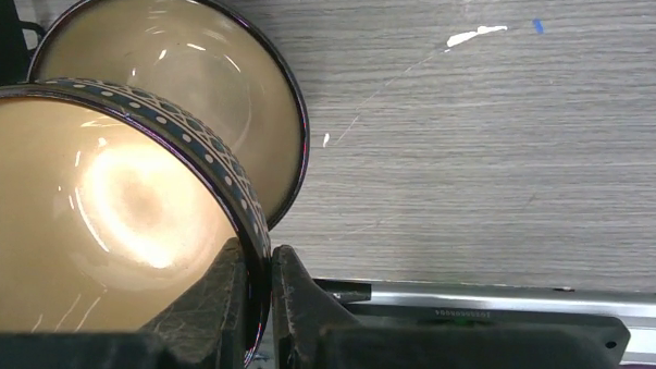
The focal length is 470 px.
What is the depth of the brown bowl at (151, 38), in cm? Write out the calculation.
True size ≈ 10.8 cm
Edge pixels: (71, 8), (307, 153)
Apparent size = sqrt((307 - 71)^2 + (153 - 8)^2) = 277 px
Distance from the camera = focal length * true size / apparent size = 470 * 10.8 / 277 = 18.3 cm
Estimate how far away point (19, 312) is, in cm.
16.4
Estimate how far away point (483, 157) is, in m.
0.25
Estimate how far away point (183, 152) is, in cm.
11.6
